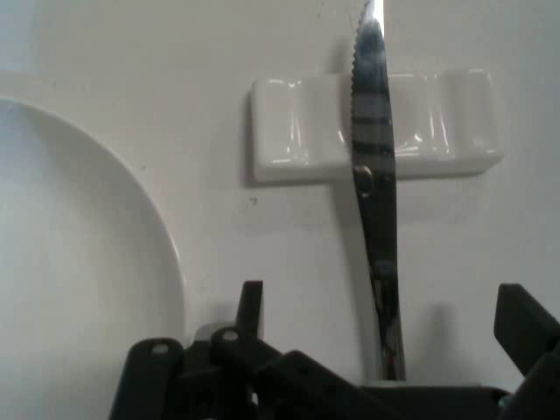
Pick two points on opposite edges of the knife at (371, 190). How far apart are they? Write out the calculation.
Physical size ≈ 1.6 cm
Edge pixels: (356, 191), (396, 189)
Size in the image = √((396 - 356)² + (191 - 189)²) = 40 px
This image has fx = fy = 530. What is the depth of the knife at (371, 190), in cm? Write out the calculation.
Distance from the camera = focal length × physical size / size in the image = 530 × 1.6 / 40 = 21.2 cm
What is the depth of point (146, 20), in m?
0.23
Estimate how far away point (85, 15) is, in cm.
22.7
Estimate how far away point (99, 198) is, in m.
0.21
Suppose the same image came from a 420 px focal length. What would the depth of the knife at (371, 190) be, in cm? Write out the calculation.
Distance from the camera = focal length × physical size / size in the image = 420 × 1.6 / 40 = 16.8 cm
